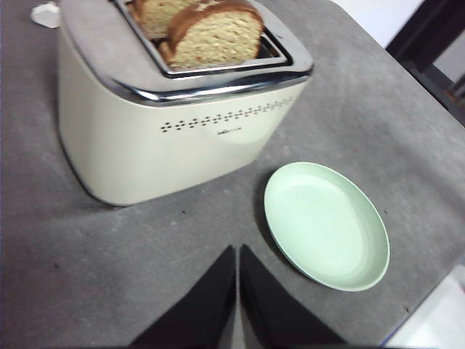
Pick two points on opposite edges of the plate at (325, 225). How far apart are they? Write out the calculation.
Actual size ≈ 20.1 cm
Opposite edges: (273, 173), (379, 279)
Size in pixels = sqrt((379 - 273)^2 + (279 - 173)^2) = 150 px
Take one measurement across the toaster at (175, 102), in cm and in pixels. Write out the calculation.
Actual size ≈ 25.7 cm
Opposite edges: (59, 102), (293, 102)
Size in pixels = 293 - 59 = 234 px
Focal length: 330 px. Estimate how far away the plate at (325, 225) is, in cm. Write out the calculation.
Depth = focal length * actual size / size in pixels = 330 * 20.1 / 150 = 44.2 cm
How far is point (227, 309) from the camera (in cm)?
9.7
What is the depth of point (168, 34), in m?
0.29
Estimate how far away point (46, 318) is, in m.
0.30
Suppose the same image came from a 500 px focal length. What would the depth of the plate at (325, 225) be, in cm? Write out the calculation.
Depth = focal length * actual size / size in pixels = 500 * 20.1 / 150 = 67.0 cm
